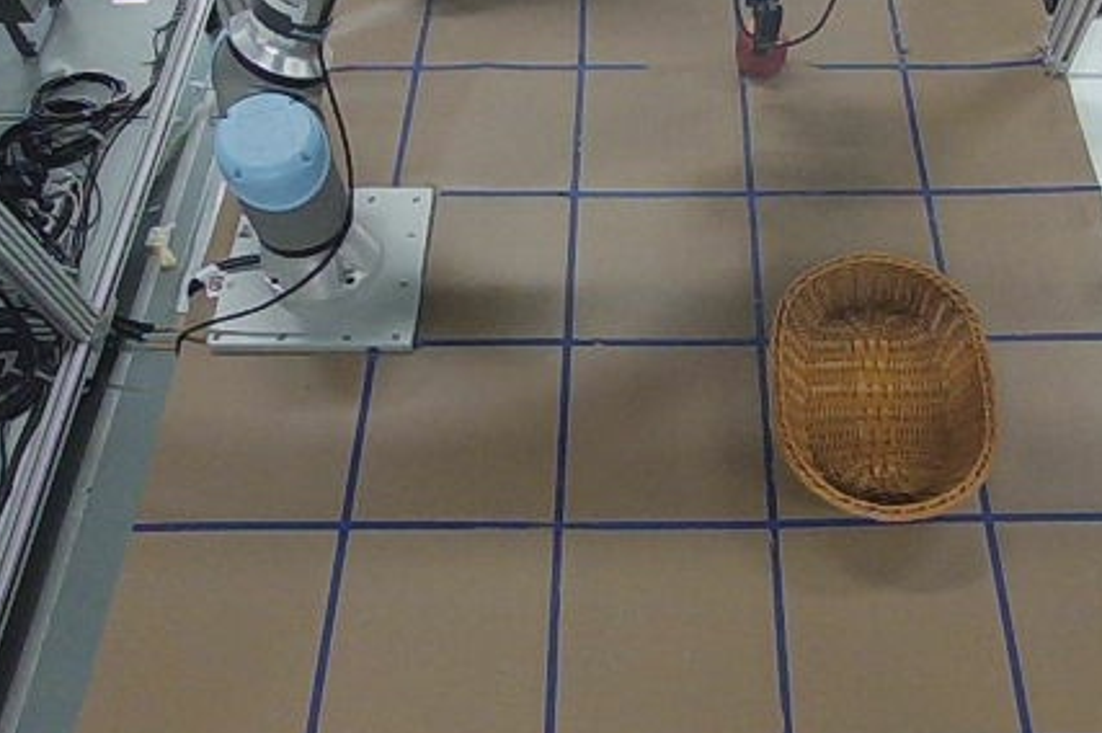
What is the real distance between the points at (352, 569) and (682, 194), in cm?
64.3
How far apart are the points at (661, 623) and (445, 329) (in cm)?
46.1
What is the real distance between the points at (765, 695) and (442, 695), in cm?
33.0
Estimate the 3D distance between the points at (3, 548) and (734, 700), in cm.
149.8
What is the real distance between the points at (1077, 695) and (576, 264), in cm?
76.2
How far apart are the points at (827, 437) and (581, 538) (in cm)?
30.2
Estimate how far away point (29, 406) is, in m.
1.870
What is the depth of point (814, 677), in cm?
97.9
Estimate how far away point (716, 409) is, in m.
1.132
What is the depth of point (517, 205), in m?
1.293
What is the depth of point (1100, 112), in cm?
147.2
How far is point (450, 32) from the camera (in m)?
1.455
